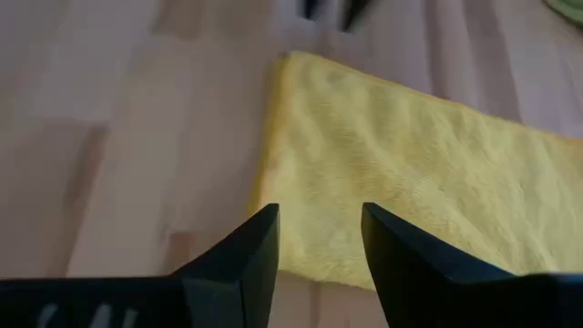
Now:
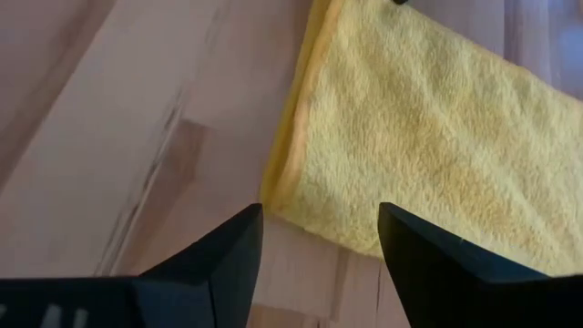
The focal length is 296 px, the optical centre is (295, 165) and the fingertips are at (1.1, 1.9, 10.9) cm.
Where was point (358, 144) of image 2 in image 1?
[315, 193]
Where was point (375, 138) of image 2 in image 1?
[329, 186]
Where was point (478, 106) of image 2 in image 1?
[417, 143]
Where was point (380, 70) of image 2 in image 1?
[329, 128]
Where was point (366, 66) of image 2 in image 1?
[318, 126]
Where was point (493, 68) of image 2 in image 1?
[429, 109]
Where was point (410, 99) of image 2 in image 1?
[356, 149]
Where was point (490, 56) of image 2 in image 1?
[426, 97]
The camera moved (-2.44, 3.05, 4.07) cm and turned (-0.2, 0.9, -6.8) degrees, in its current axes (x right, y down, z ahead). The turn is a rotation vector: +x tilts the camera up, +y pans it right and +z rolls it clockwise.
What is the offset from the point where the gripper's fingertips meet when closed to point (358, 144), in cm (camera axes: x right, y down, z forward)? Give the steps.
Same point in image 1: (315, 193)
Lens distortion: small
Corrected for the turn = (315, 193) rotated by (0.2, -0.9, 6.8) degrees = (307, 194)
Parallax in x = 307 - 358 = -51 px
Pixels from centre = 307 - 295 = 12 px
Depth = (focal length * move right - pixels from centre * move ahead) / parallax = (296 * (-2.44) - 12 * 4.07) / (-51) = (-722.24 - 48.84) / (-51) = -771.08 / (-51) = 15.1 cm
Right of the camera = (x - centre x) * depth / focal length = (358 - 295) * 15.1 / 296 = 3.2 cm
Down from the camera = (y - centre y) * depth / focal length = (144 - 165) * 15.1 / 296 = -1.1 cm
Offset = (right, down, depth) - fingertips = (3.2, -1.1, 15.1) - (1.1, 1.9, 10.9) = (2.1, -3.0, 4.2) cm
If I closed now, would that point be between the fingertips? no
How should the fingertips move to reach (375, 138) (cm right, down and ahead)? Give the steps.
Same point in image 1: (329, 186)
Lens distortion: small
Corrected for the turn = (329, 186) rotated by (0.2, -0.9, 6.8) degrees = (322, 189)
Parallax in x = 322 - 375 = -53 px
Pixels from centre = 322 - 295 = 27 px
Depth = (focal length * move right - pixels from centre * move ahead) / parallax = (296 * (-2.44) - 27 * 4.07) / (-53) = (-722.24 - 109.89) / (-53) = -832.13 / (-53) = 15.7 cm
Right of the camera = (x - centre x) * depth / focal length = (375 - 295) * 15.7 / 296 = 4.2 cm
Down from the camera = (y - centre y) * depth / focal length = (138 - 165) * 15.7 / 296 = -1.4 cm
Offset = (right, down, depth) - fingertips = (4.2, -1.4, 15.7) - (1.1, 1.9, 10.9) = (3.1, -3.3, 4.8) cm
If I closed now, would that point be between the fingertips? no
